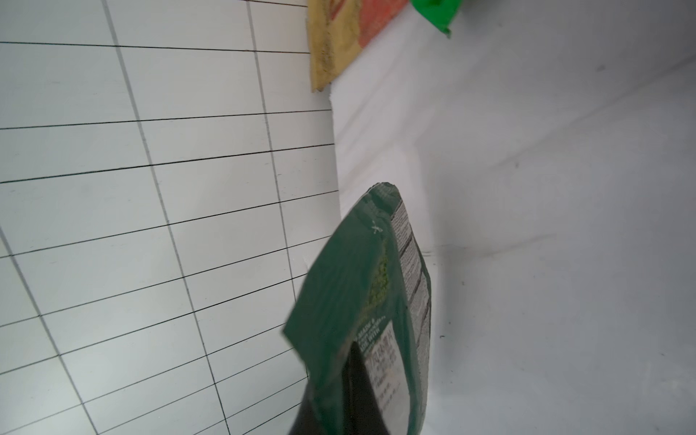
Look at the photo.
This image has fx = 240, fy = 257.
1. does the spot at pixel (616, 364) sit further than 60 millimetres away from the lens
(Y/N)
Y
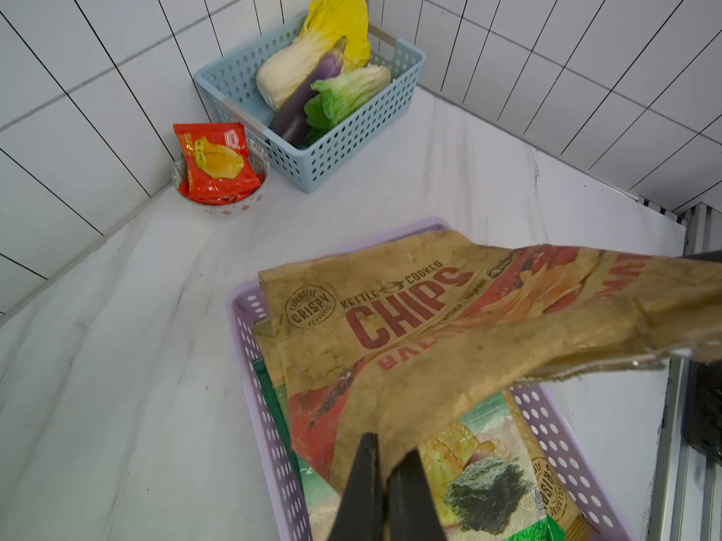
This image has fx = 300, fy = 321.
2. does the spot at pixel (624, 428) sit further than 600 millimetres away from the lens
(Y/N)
N
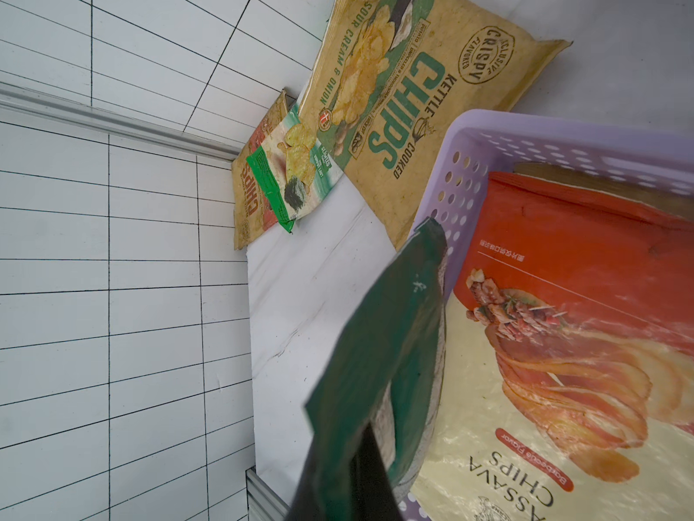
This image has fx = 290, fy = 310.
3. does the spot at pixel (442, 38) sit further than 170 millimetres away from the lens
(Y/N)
Y
